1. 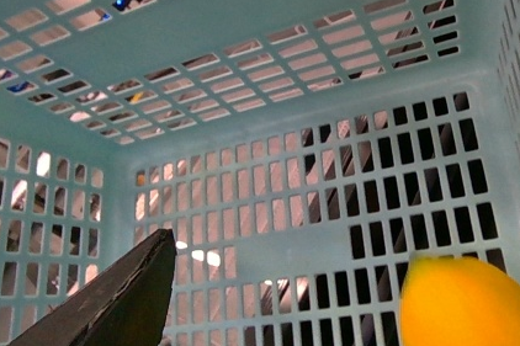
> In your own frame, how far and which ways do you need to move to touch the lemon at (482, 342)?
5.4 centimetres to the right, 10.4 centimetres down, 5.7 centimetres forward
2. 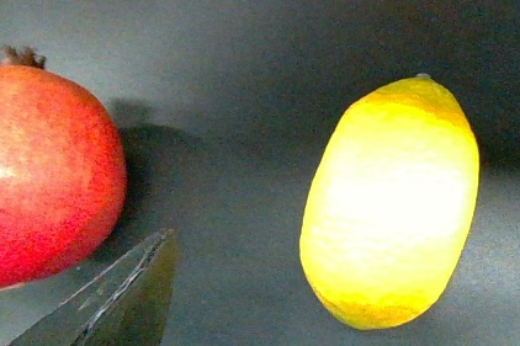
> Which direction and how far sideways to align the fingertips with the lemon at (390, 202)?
0.8 centimetres to the right
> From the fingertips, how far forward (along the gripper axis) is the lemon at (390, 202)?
3.1 centimetres
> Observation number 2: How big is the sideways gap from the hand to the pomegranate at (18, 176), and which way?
10.3 centimetres to the left
